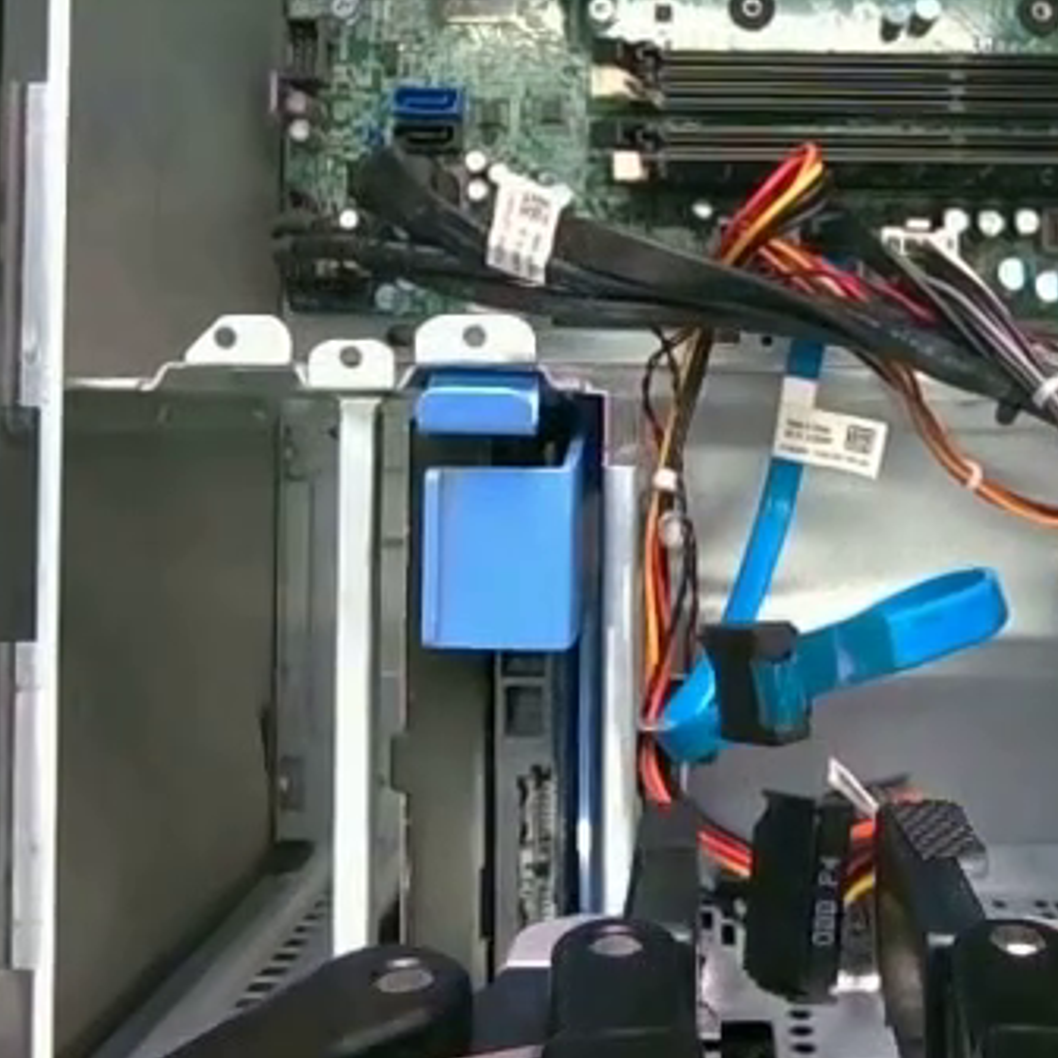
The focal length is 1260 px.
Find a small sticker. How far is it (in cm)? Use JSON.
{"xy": [836, 442], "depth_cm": 27.9}
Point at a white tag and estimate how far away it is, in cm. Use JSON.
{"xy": [521, 209], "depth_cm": 24.4}
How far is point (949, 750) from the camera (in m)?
0.335
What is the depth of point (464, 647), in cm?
17.9
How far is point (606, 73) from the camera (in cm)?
30.3
